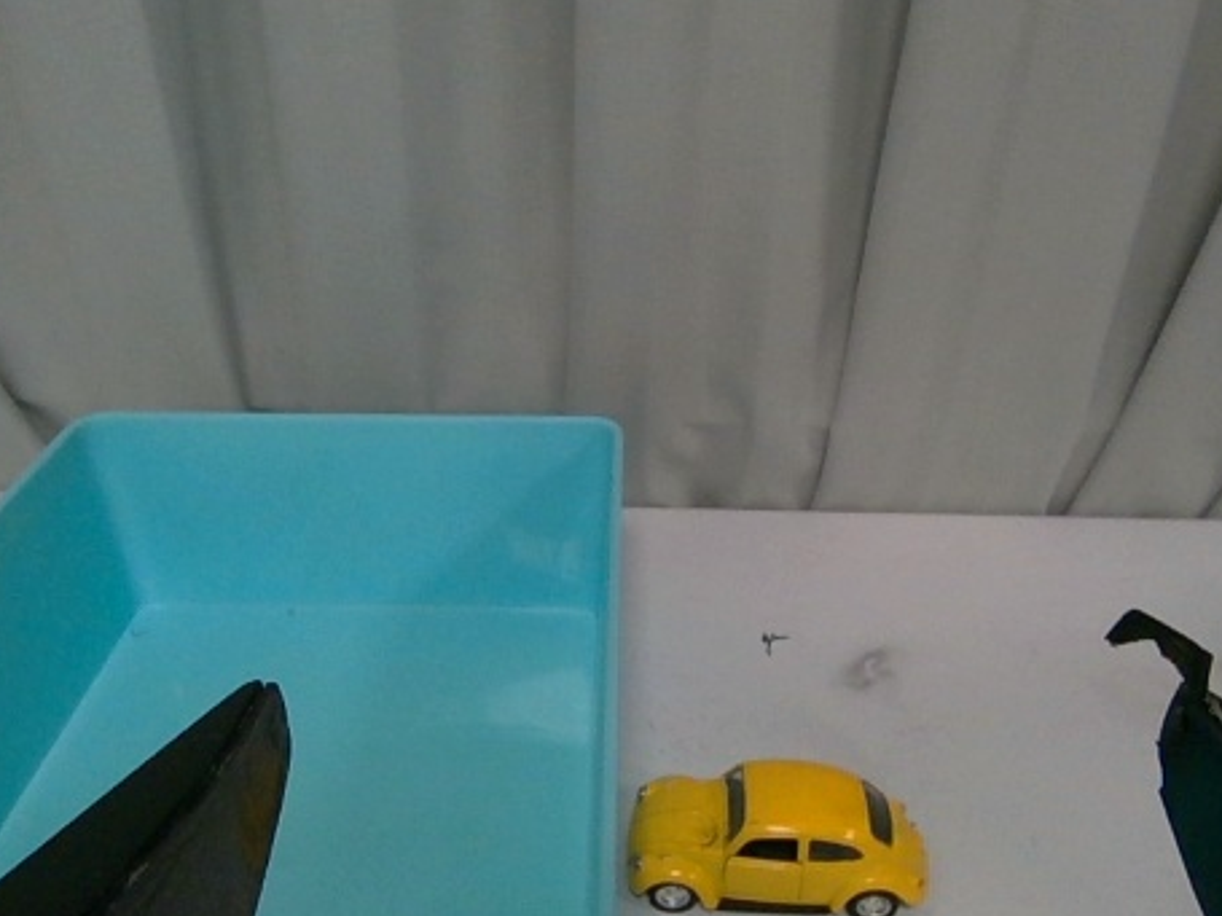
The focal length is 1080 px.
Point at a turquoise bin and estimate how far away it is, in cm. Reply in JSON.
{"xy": [412, 570], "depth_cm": 51.0}
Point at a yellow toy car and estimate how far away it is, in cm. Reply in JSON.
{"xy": [777, 836], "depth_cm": 36.2}
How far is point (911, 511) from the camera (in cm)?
60.6
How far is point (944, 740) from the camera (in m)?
0.457
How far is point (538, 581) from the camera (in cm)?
51.2
